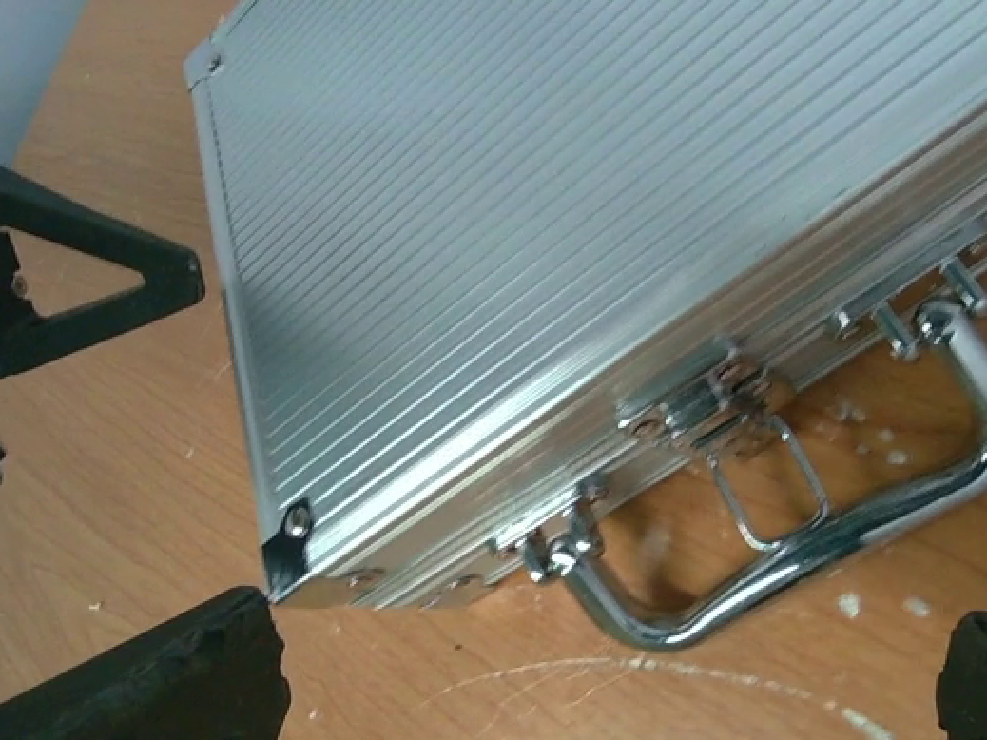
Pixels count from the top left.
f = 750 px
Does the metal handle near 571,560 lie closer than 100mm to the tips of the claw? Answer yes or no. yes
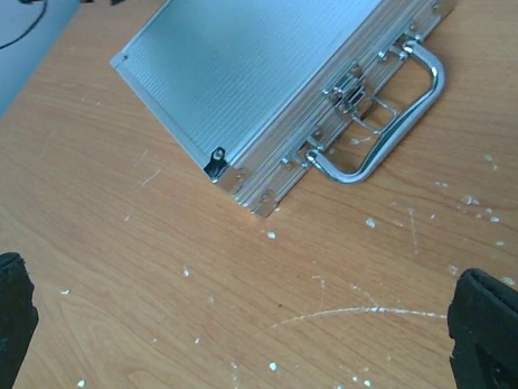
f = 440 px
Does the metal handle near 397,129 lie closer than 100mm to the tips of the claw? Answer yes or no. no
